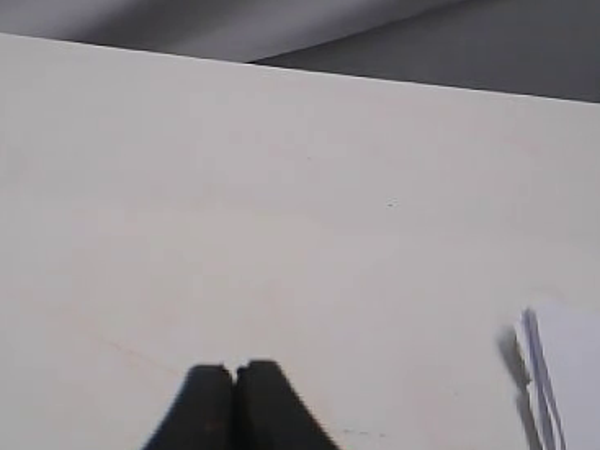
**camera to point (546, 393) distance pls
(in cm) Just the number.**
39.6

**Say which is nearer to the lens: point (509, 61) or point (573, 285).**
point (573, 285)

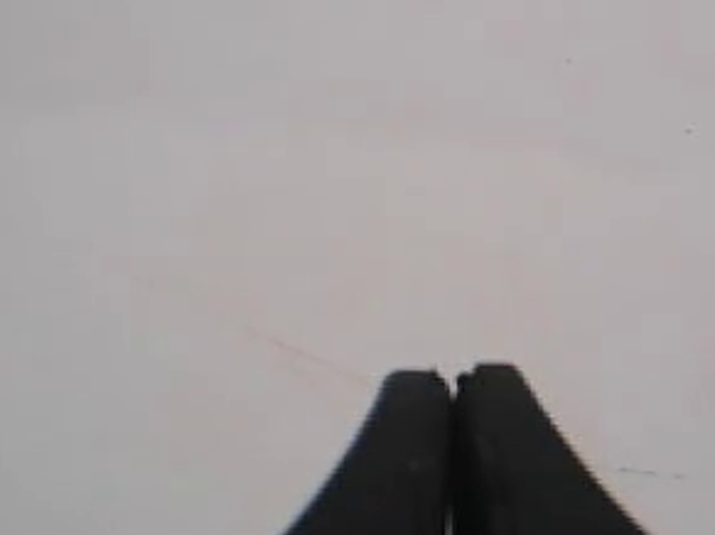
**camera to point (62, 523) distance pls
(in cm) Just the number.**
34.2

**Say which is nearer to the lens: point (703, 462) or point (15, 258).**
point (703, 462)

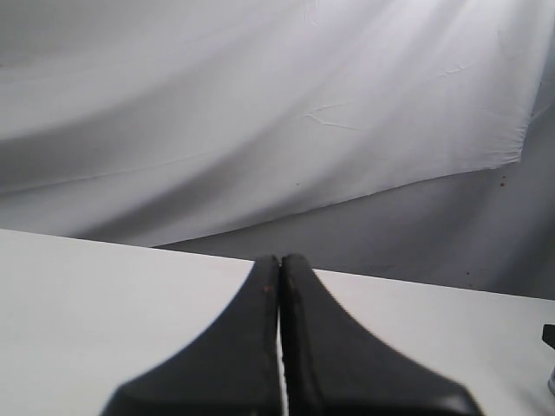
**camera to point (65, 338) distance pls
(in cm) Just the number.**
49.0

